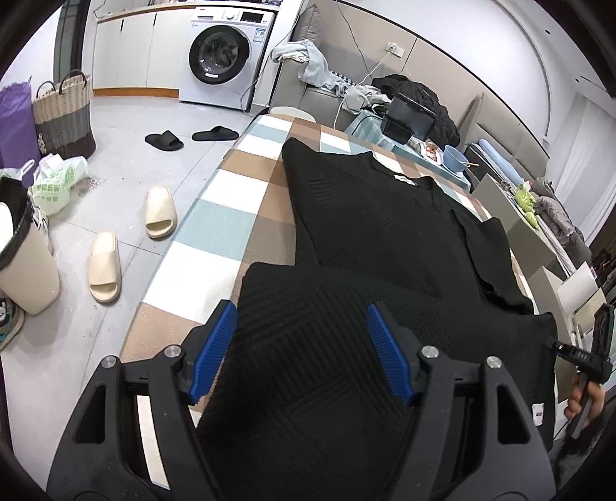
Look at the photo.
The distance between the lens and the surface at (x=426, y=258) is 323 millimeters.
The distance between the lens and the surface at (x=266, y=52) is 1602 millimeters.
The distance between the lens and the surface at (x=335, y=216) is 309 millimeters.
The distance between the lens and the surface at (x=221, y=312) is 105 millimeters.
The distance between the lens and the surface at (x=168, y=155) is 1275 millimeters.
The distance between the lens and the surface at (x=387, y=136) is 1216 millimeters.
